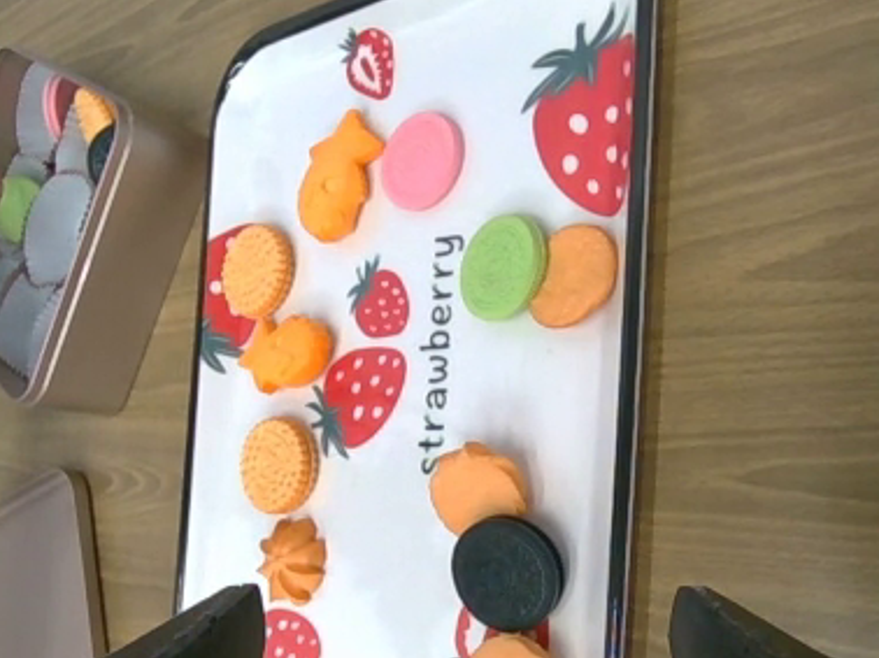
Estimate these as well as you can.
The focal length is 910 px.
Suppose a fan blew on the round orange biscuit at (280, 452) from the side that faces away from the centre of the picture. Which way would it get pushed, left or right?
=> right
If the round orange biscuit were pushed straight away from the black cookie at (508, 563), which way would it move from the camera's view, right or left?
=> left
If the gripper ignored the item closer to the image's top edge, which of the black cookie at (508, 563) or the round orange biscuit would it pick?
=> the black cookie
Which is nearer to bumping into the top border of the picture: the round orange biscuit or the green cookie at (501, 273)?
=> the green cookie
